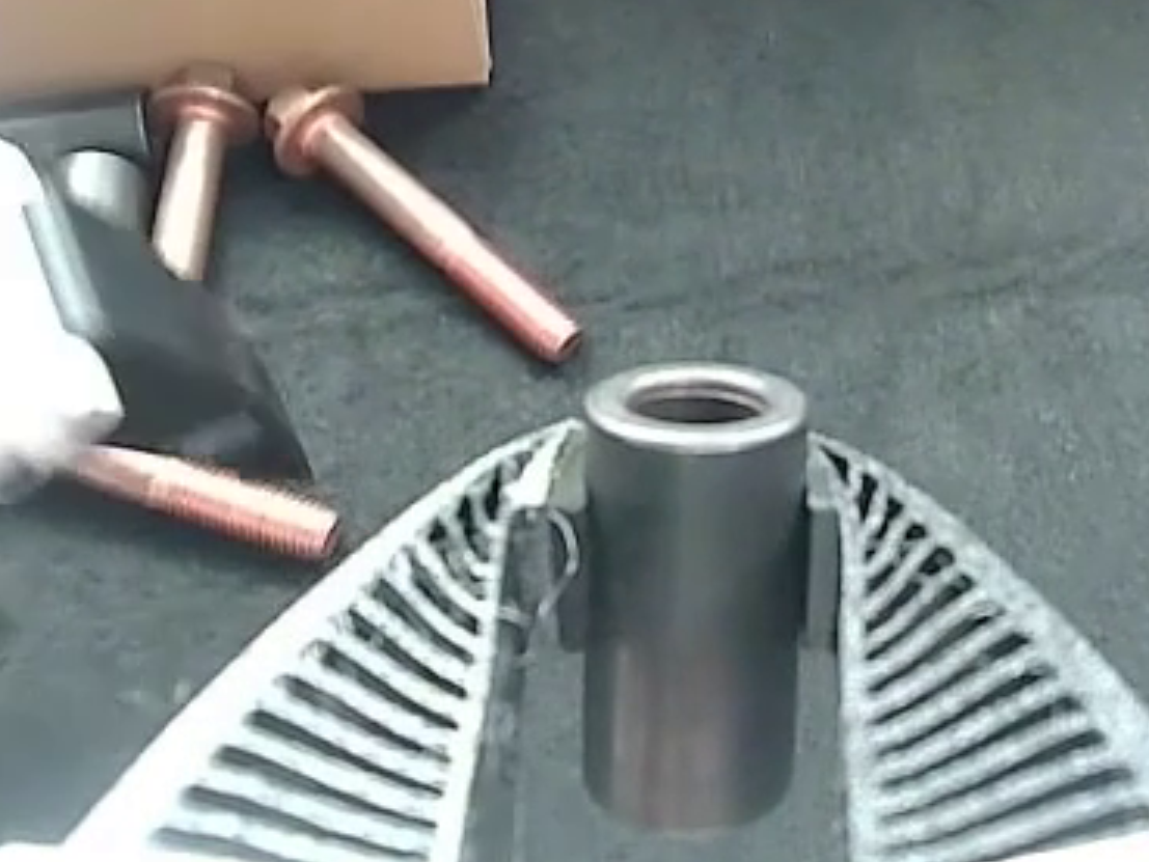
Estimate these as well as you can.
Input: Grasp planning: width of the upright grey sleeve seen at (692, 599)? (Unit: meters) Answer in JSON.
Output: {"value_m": 0.020}
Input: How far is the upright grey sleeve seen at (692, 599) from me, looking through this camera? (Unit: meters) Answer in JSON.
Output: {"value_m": 0.118}
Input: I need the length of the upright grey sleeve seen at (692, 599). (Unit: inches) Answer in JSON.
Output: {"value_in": 1.6}
